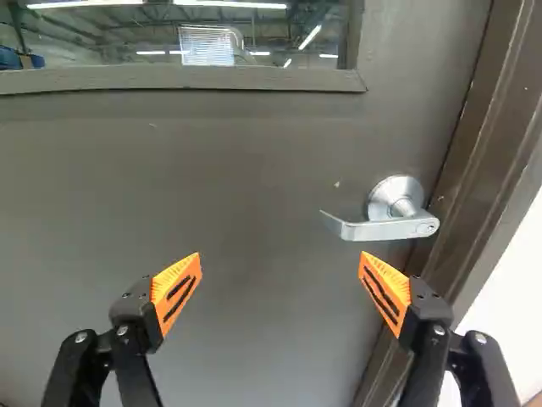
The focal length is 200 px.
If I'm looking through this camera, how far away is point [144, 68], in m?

About 0.196 m.

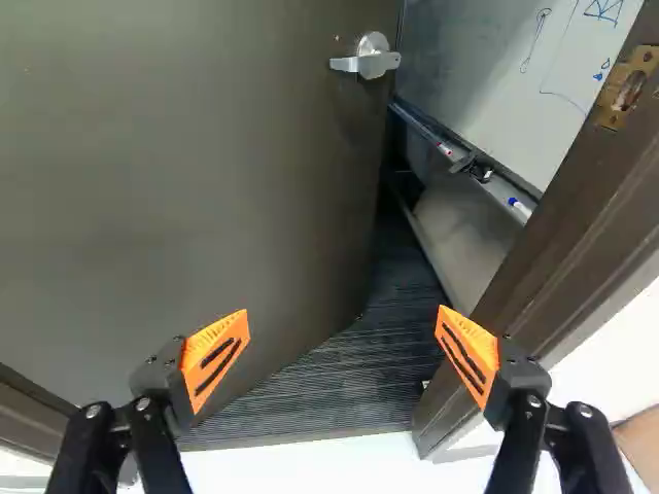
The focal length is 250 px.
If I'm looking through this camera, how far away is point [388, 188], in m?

About 2.150 m.

